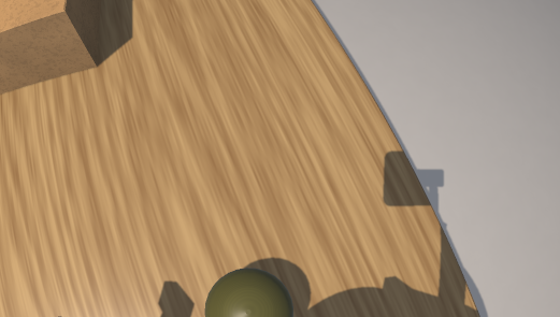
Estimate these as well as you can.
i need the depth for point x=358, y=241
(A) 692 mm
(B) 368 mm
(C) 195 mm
(C)
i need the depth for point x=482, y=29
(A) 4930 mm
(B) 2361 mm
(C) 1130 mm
(C)
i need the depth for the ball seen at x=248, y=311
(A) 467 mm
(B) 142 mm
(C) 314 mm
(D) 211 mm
(B)
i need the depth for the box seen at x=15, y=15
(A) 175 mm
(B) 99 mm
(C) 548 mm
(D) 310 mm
(A)
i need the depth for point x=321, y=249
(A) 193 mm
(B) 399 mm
(A)
